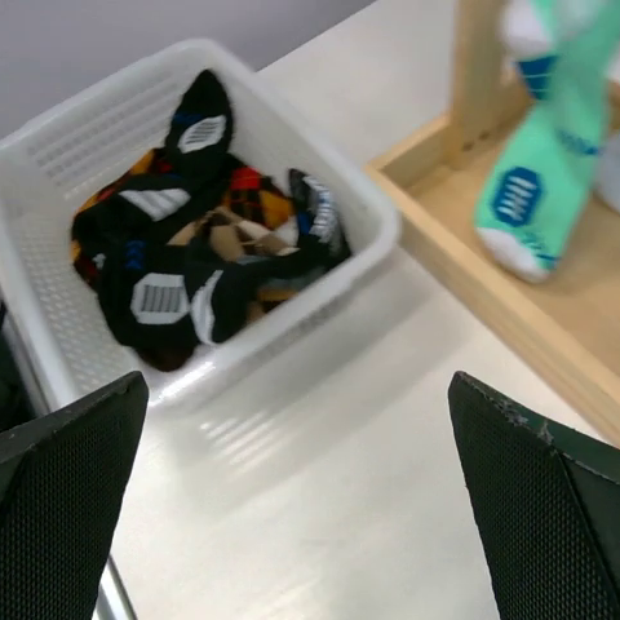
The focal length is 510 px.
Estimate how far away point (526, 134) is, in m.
0.40
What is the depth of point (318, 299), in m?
0.33
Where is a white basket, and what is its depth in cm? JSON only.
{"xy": [38, 175], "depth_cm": 50.5}
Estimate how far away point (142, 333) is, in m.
0.42
